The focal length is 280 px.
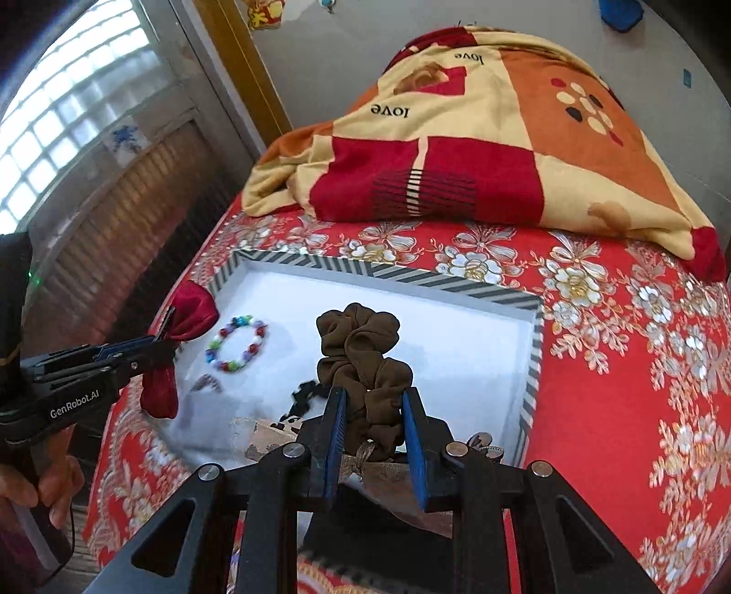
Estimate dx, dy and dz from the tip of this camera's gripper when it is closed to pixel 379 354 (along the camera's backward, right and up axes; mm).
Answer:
(-1, 4, 22)

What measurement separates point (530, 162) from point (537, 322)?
191 millimetres

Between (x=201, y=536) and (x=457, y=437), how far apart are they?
175mm

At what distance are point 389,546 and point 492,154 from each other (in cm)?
36.5

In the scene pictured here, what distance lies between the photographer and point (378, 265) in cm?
23.8

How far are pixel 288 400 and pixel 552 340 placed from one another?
0.229 metres

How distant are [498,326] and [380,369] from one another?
136 millimetres

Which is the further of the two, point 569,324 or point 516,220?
point 516,220

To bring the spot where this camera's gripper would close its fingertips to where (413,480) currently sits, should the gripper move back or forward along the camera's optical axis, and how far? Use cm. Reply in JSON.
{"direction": "back", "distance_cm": 5.3}

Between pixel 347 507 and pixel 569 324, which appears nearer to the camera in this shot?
pixel 347 507

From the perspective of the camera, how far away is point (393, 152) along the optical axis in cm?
31.1

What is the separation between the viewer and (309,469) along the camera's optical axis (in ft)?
0.233

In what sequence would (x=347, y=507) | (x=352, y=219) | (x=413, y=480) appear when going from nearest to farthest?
(x=413, y=480), (x=347, y=507), (x=352, y=219)

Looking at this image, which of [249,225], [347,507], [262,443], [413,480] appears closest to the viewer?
[413,480]

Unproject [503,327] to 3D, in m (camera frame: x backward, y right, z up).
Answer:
(-0.214, 0.112, -0.003)

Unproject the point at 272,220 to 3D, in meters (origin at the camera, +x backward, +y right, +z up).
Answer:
(-0.389, -0.144, 0.157)

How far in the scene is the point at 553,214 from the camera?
231 millimetres

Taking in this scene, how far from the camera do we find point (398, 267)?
0.752 ft

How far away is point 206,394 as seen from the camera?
0.662 feet

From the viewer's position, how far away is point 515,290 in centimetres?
19.1

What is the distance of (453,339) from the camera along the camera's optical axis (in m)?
0.221

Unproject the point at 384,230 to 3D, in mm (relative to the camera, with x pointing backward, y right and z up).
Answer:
(-311, 19, 107)

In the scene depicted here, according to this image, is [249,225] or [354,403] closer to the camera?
[354,403]

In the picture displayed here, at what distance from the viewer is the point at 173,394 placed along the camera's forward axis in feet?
0.554

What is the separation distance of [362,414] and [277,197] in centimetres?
38.7

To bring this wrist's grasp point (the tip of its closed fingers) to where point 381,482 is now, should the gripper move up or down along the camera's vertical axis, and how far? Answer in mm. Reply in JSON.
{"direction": "down", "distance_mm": 23}

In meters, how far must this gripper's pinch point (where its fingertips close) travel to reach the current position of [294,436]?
0.039
